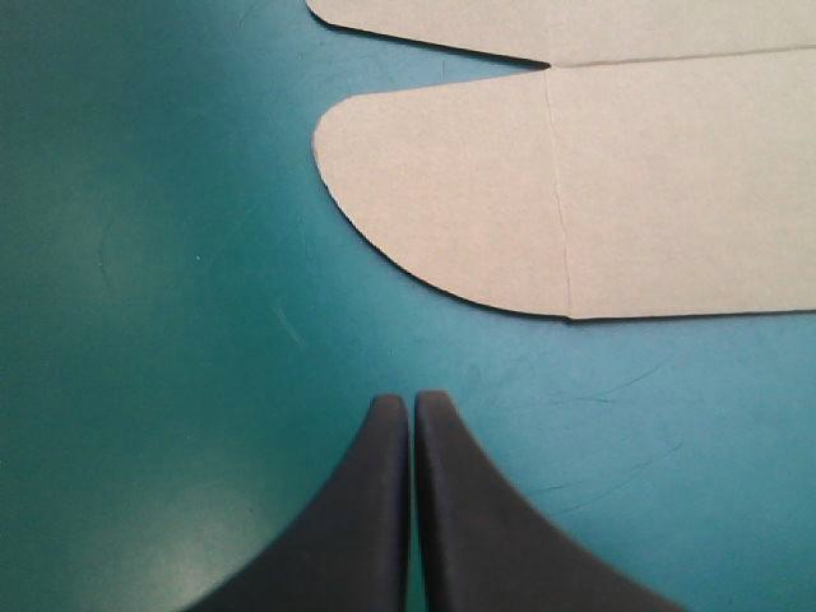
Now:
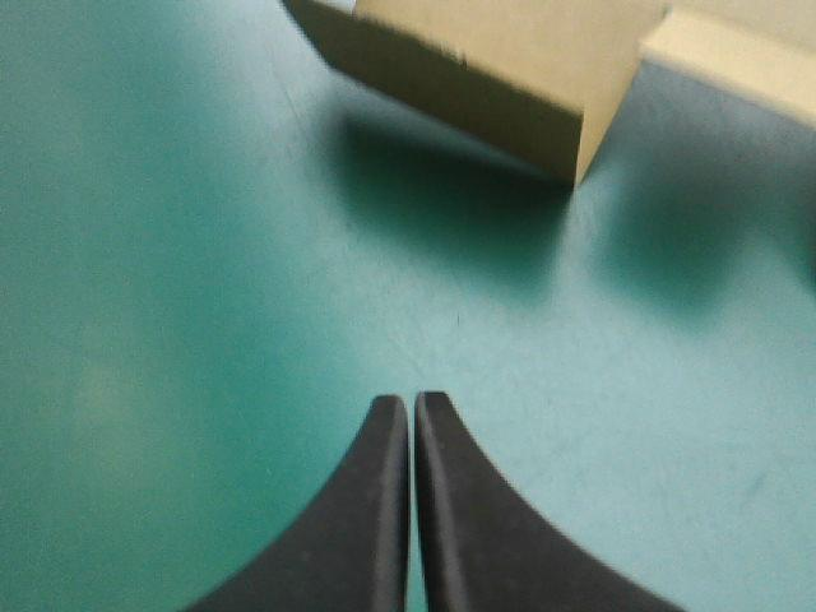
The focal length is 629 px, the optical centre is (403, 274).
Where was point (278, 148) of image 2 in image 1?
out of view
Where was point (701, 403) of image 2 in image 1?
[780, 167]
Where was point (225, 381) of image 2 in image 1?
[141, 153]
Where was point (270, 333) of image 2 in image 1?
[199, 88]
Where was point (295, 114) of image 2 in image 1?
out of view
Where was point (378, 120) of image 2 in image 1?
out of view
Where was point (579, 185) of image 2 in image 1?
out of view
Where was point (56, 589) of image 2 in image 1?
out of view
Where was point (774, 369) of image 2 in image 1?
out of view
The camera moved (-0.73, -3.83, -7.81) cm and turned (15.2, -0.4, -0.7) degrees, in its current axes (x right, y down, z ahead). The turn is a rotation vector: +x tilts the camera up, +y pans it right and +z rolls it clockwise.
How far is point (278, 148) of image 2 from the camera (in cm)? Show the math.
Same point in image 1: out of view, so can't triangulate
Depth by eye ≈ 41.2 cm
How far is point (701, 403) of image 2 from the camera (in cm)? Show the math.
Same point in image 1: (780, 167)
Lens distortion: small
Without the rotation = (780, 167) rotated by (-15.2, 0.4, 0.7) degrees = (783, 340)
Parallax in x = 783 - 701 = 82 px
Pixels from centre = 783 - 403 = 380 px
Depth = (focal length * move right - pixels from centre * move ahead) / parallax = (629 * (-0.73) - 380 * (-7.81)) / 82 = (-459.17 - (-2967.8)) / 82 = 2508.63 / 82 = 30.6 cm
